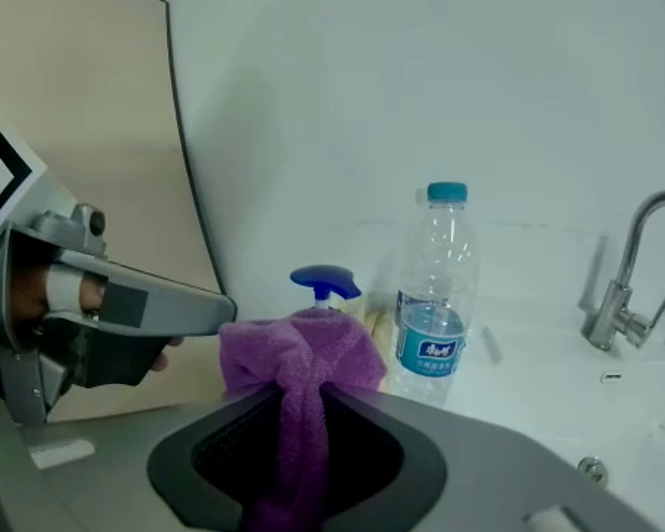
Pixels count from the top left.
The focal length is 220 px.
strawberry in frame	No.
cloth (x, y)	<298, 355>
